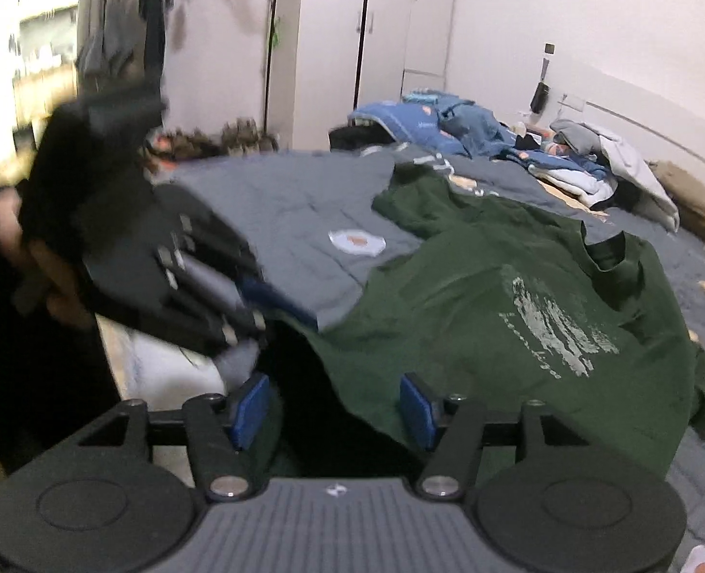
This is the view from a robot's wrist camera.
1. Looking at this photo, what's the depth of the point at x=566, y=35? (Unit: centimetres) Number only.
136.7
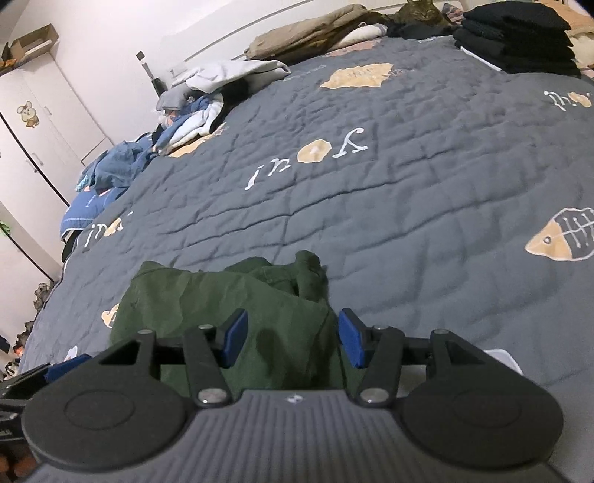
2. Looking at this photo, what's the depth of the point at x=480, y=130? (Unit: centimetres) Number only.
28.5
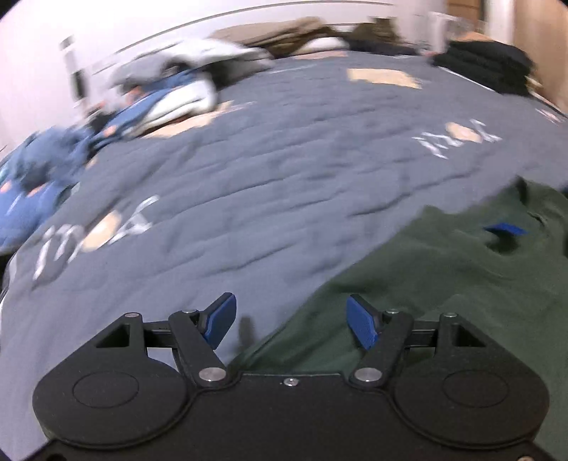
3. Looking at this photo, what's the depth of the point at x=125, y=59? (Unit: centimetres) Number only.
103.3
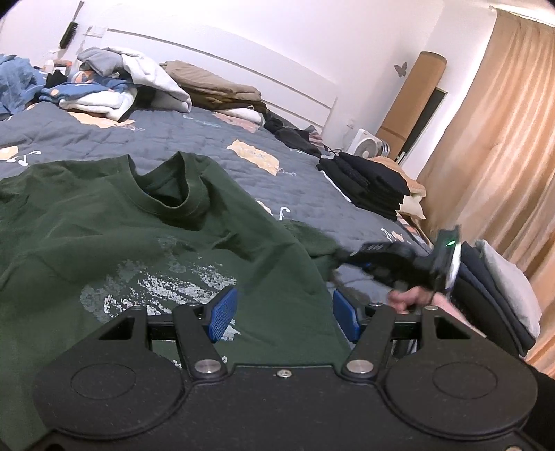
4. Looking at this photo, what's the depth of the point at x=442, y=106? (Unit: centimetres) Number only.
160.4
